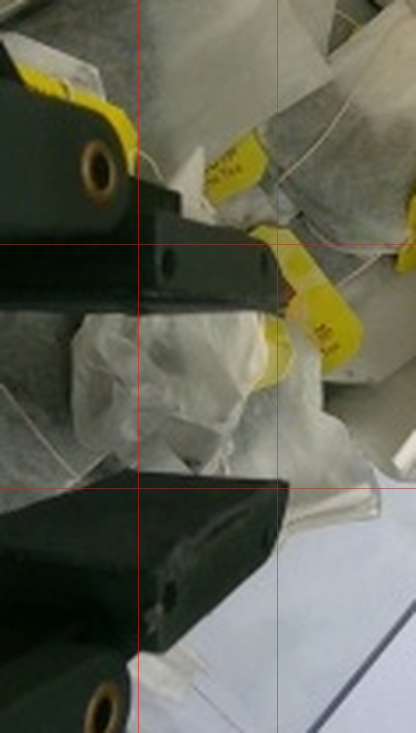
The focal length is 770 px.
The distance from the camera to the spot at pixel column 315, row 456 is 5.3 inches.
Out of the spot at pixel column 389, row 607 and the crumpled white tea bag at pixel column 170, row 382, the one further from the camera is the spot at pixel column 389, row 607.
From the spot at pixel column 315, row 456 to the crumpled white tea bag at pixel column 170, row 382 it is 1.4 inches.
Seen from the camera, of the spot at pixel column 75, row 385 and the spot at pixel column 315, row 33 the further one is the spot at pixel column 315, row 33.
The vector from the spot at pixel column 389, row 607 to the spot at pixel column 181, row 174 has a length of 10.4 inches.
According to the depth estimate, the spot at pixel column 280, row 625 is 11.9 inches from the camera.
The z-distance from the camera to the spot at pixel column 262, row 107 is 5.2 inches.
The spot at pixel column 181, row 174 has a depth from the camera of 5.4 inches.
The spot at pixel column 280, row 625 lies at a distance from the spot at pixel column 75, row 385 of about 8.3 inches.
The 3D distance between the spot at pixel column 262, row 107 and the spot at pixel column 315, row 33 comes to 1.0 inches.
